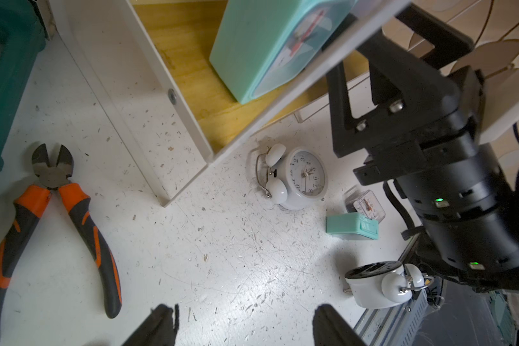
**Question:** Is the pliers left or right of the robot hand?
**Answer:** left

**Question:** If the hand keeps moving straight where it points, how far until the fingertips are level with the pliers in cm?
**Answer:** 9.1

